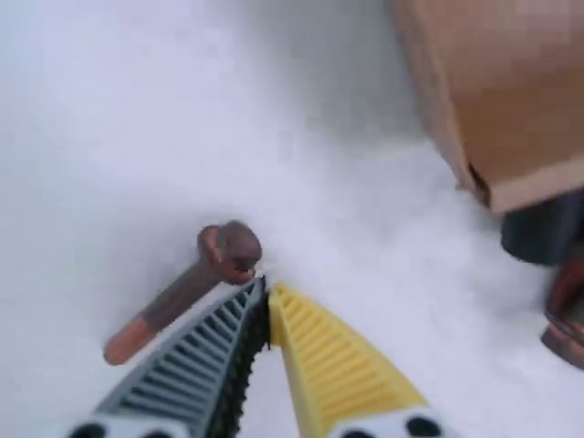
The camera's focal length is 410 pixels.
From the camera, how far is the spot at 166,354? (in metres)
0.094 metres.

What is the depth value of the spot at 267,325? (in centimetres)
Approximately 12.0 centimetres.

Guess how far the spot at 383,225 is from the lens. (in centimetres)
About 13.2 centimetres.

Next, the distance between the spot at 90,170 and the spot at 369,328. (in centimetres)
I get 10.7 centimetres.

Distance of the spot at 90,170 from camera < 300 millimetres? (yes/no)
yes

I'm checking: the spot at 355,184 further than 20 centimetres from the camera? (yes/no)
no

